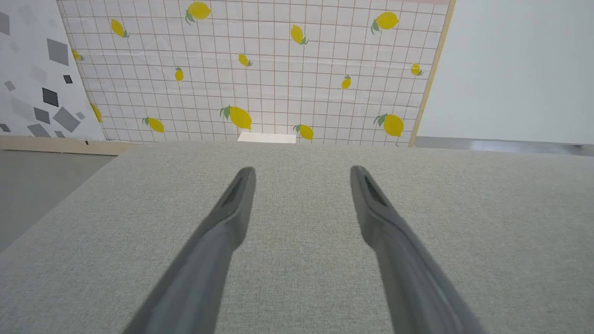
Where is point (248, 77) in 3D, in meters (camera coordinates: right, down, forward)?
(-0.169, -0.315, 0.831)

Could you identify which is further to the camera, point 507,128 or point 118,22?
point 507,128

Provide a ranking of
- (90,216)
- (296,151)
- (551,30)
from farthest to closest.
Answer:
1. (551,30)
2. (296,151)
3. (90,216)

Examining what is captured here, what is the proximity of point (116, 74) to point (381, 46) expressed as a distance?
930 millimetres

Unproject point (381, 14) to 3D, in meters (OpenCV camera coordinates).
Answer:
(0.260, -0.471, 0.721)

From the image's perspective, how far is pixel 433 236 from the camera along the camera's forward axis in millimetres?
247

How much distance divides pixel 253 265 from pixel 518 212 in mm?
310

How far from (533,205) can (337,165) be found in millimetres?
249

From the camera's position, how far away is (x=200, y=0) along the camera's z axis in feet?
2.296

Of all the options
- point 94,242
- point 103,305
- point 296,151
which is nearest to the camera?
point 103,305

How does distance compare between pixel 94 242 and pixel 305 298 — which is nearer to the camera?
pixel 305 298

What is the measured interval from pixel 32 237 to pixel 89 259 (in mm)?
94

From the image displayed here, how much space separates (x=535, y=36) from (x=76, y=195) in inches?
58.27

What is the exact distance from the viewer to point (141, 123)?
94.0 centimetres

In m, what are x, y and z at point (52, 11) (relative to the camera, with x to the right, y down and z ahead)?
(-0.789, -0.502, 0.698)

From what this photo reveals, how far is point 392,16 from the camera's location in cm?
72.4

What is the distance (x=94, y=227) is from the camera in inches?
10.01

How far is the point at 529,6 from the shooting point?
839 mm

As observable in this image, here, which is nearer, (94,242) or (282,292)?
(282,292)

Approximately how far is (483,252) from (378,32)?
2.400ft

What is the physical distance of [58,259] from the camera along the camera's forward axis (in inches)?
8.64

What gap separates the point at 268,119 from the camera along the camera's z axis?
3.014 ft

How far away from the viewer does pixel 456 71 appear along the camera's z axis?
3.199 ft
